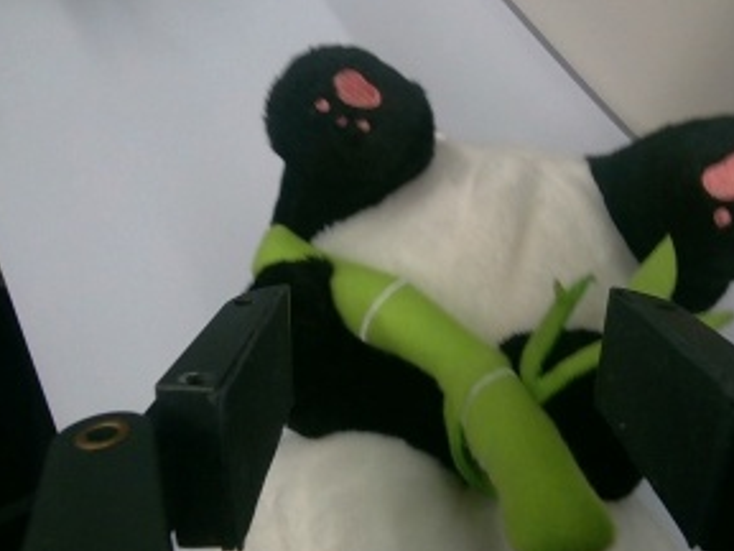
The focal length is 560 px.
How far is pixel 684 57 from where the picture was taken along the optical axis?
0.674 ft

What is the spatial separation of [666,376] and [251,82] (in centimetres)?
28.6

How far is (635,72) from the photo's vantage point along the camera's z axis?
23.6 cm

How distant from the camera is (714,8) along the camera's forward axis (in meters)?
0.18

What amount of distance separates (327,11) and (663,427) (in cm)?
30.8

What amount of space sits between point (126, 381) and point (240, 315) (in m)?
0.20

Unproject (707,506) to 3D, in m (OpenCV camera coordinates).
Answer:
(0.043, 0.029, 0.068)

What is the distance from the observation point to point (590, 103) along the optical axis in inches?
10.95

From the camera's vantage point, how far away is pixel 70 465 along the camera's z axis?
0.06 meters

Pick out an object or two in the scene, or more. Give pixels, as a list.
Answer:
- green stuffed bamboo stalk (465, 399)

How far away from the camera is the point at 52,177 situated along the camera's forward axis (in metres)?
0.31

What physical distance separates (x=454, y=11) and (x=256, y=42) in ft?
0.38

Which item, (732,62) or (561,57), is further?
(561,57)

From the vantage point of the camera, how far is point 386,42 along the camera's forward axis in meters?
0.31

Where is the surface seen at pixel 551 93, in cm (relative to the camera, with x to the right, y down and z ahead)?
(9.6, -9.4, 28.3)

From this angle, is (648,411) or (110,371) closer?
(648,411)

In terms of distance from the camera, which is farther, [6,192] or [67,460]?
[6,192]

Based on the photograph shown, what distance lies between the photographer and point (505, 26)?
11.90 inches
